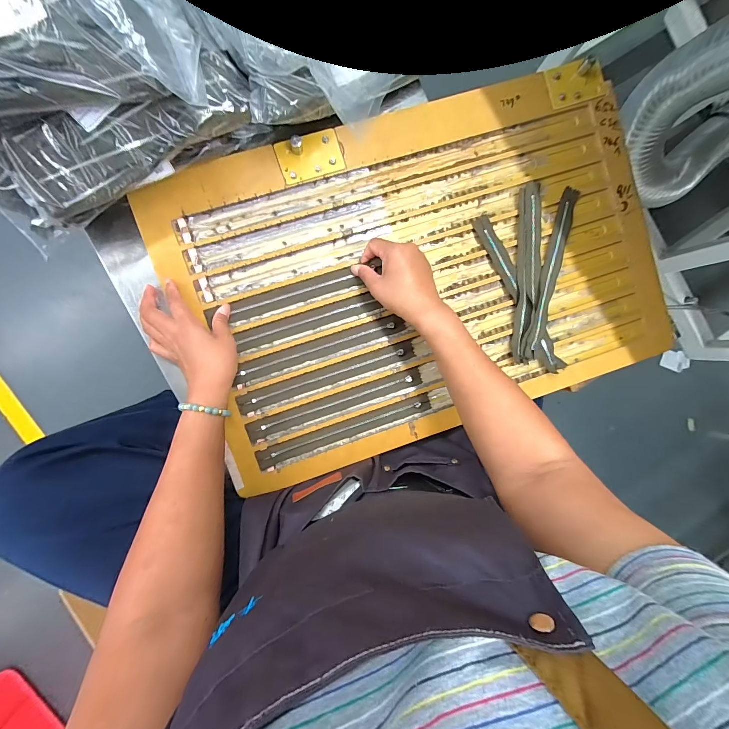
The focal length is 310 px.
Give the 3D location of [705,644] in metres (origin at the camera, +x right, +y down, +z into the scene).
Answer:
(0.152, 0.125, 0.138)

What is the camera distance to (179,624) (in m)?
0.25

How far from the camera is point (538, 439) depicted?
1.031 feet

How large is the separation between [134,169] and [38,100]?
0.260ft

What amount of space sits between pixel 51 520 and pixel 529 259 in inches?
26.56

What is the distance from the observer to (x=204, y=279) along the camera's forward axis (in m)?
0.42

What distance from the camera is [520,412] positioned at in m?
0.32

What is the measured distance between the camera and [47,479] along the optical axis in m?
0.33

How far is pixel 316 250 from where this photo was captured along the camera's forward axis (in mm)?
434

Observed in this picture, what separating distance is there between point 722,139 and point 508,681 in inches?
53.21

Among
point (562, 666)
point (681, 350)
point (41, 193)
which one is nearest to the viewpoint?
point (562, 666)

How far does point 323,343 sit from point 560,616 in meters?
0.36

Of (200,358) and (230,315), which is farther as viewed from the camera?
(230,315)

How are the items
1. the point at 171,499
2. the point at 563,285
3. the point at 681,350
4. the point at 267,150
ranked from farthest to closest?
1. the point at 681,350
2. the point at 563,285
3. the point at 267,150
4. the point at 171,499

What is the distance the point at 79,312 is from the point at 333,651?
1479 millimetres

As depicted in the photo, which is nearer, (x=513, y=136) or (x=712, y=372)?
(x=513, y=136)

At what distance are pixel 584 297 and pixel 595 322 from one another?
0.140 ft

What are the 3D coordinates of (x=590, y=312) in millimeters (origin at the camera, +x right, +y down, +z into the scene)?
(349, -81, 479)

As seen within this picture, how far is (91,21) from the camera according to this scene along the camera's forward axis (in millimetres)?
274

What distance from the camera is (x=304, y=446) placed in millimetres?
443

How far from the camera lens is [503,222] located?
46.1 centimetres

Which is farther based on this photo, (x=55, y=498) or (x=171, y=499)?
(x=55, y=498)

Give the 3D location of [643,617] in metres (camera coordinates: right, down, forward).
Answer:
(0.142, 0.129, 0.158)
